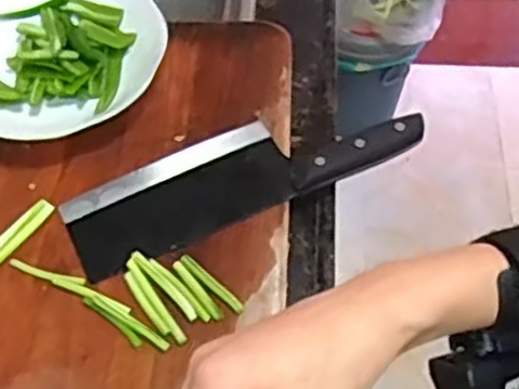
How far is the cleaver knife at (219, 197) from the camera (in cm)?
61.1
